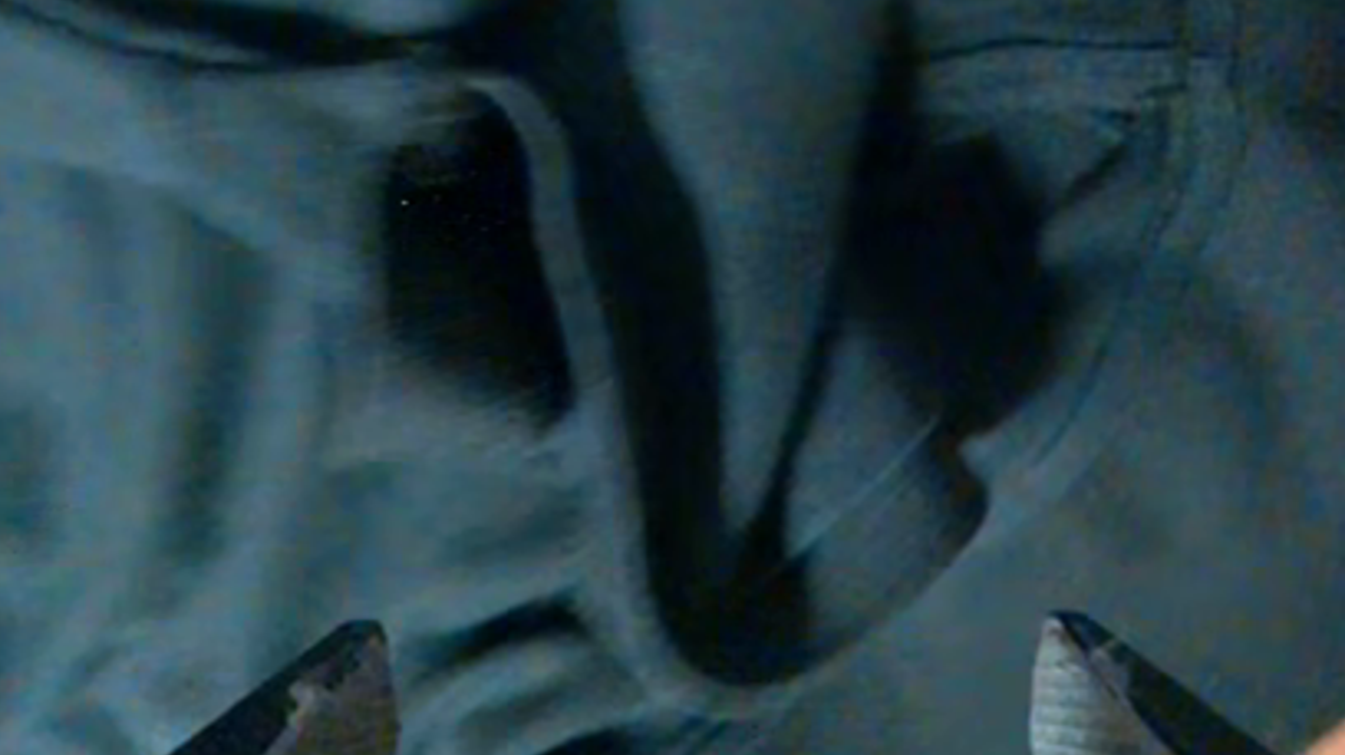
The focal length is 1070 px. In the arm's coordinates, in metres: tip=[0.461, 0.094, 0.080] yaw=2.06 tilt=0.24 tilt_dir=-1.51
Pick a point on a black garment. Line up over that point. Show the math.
Black garment: at (581, 206)
Going straight down, the gripper lands at: (820, 382)
Gap right in the picture ~ -0.039 m
Gap up in the picture ~ 0.025 m
Picture right, in the arm's axes = (cos(yaw), sin(yaw)) = (cos(2.06), sin(2.06)) = (-0.470, 0.883)
Picture up, in the arm's axes = (-sin(yaw), cos(yaw)) = (-0.883, -0.470)
Move = gap right * picture right + gap up * picture up = -0.039 * (-0.470, 0.883) + 0.025 * (-0.883, -0.470) = (-0.004, -0.046) m
Goal = tip + move = (0.461, 0.094) + (-0.004, -0.046) = (0.457, 0.048) m
Length of the move = sqrt((-0.004)**2 + (-0.046)**2) = 0.046 m
Lined up before the move (within 0.02 m)? 0.046 >= 0.02, so no
